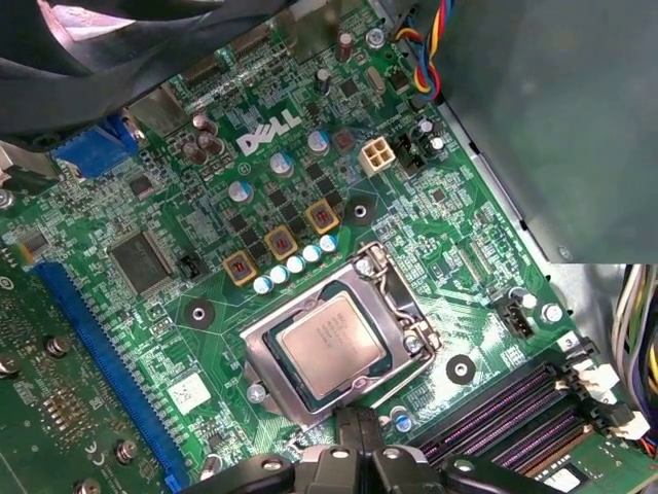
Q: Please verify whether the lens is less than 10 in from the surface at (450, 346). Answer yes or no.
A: yes
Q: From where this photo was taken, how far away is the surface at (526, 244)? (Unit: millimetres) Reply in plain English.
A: The distance between the lens and the surface at (526, 244) is 176 mm.
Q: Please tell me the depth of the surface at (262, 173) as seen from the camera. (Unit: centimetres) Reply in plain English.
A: From the viewpoint of this photo, the surface at (262, 173) is 16.3 cm away.
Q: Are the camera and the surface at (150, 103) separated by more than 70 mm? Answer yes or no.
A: yes
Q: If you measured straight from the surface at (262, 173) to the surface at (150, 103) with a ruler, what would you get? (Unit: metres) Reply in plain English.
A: The distance separating the surface at (262, 173) and the surface at (150, 103) is roughly 0.047 m.
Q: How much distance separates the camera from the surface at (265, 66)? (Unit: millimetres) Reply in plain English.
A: The surface at (265, 66) appears at a camera distance of 164 mm.
